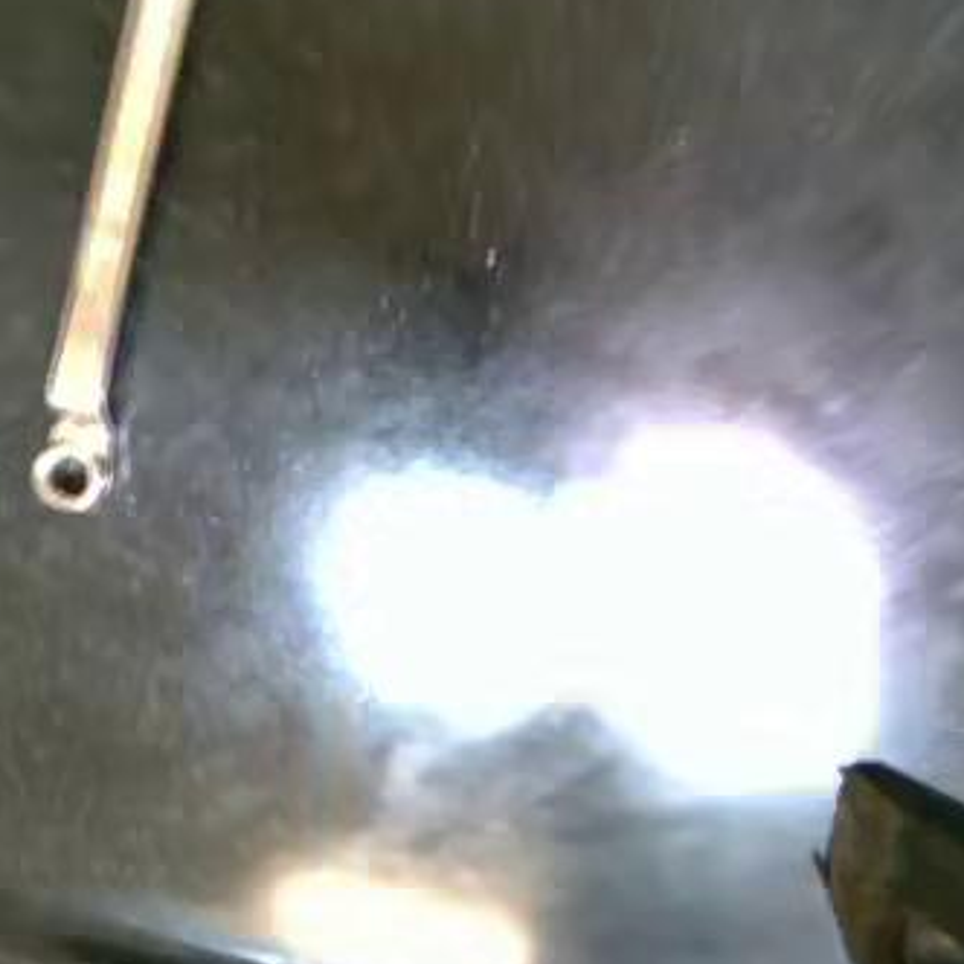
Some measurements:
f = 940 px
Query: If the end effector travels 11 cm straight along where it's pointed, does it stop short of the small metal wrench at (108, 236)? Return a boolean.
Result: True
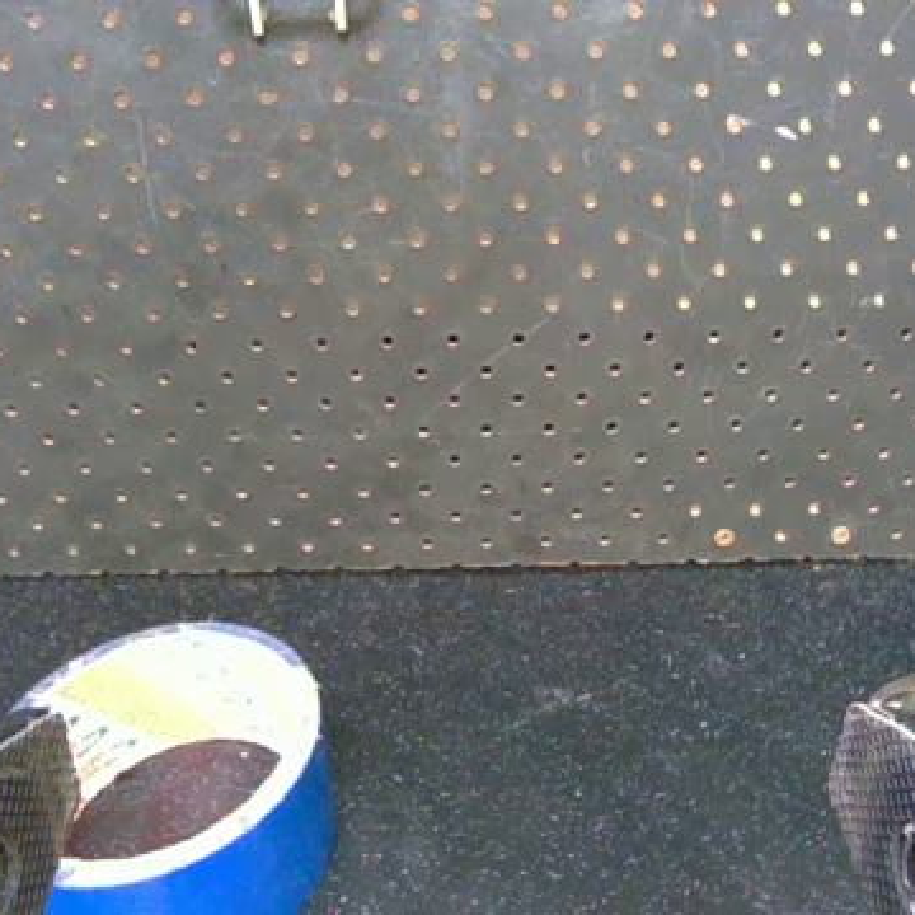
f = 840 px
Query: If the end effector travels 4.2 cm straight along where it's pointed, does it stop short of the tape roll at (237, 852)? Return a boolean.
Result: True
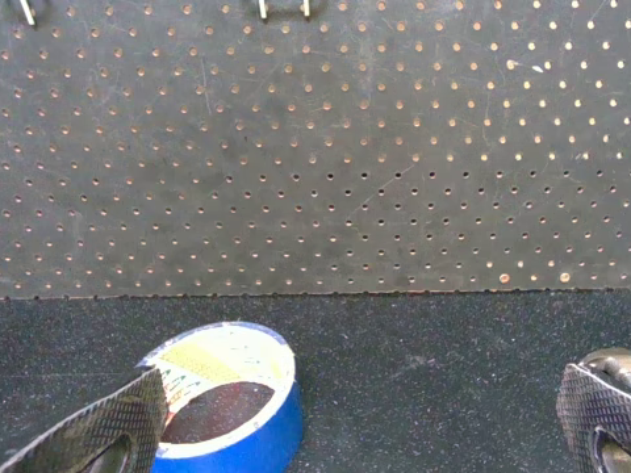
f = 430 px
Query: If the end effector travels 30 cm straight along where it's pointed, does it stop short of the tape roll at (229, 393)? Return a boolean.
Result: False
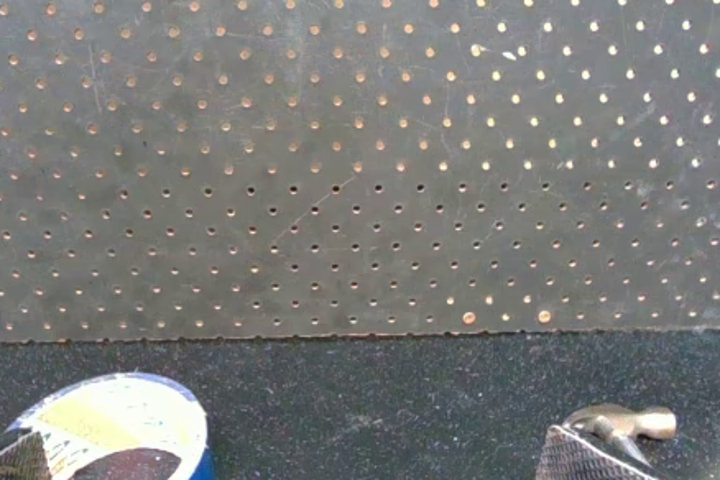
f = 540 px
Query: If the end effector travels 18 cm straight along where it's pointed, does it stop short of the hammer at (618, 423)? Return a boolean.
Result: False
